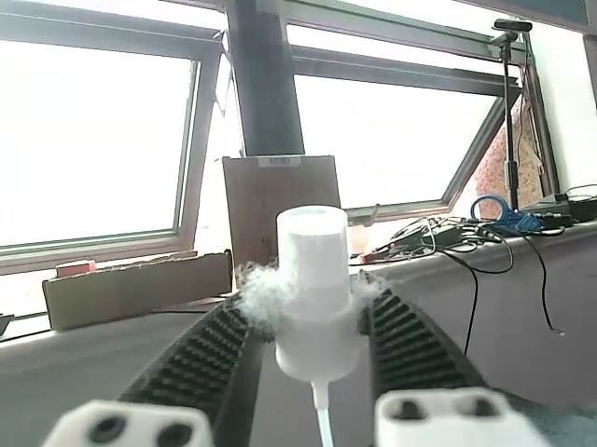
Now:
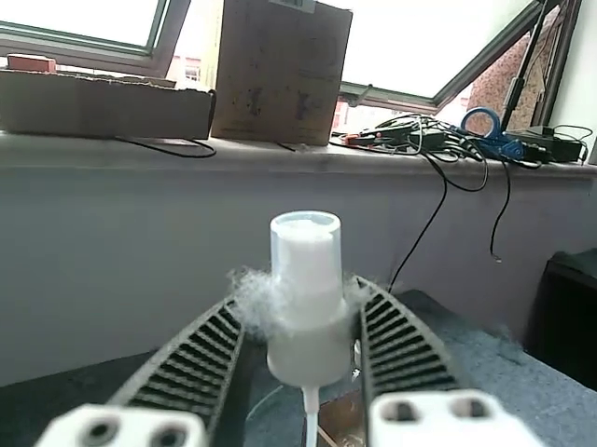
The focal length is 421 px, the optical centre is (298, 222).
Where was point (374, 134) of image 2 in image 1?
[388, 246]
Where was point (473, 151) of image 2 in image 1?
[490, 235]
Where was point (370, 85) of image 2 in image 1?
[377, 204]
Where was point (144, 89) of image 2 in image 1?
[169, 264]
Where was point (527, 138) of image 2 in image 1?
[541, 209]
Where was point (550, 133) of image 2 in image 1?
[564, 198]
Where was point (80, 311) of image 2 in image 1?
out of view
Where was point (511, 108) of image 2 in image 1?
[514, 187]
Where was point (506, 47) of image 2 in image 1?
[490, 138]
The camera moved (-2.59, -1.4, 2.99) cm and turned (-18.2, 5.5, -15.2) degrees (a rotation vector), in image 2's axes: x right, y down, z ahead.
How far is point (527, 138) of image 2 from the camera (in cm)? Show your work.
In image 1: (541, 209)
Lens distortion: small
Without the rotation = (541, 209) rotated by (18.2, -5.5, 15.2) degrees = (510, 135)
Disparity in x = 510 - 527 = -17 px
Pixels from centre = 510 - 298 = 212 px
Depth = (focal length * move right - pixels from centre * move ahead) / disparity = (421 * (-2.59) - 212 * 2.99) / (-17) = (-1090.39 - 633.88) / (-17) = -1724.27 / (-17) = 101.4 cm
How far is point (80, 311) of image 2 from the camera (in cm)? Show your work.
In image 1: out of view, so can't triangulate
Estimated depth: about 47.6 cm
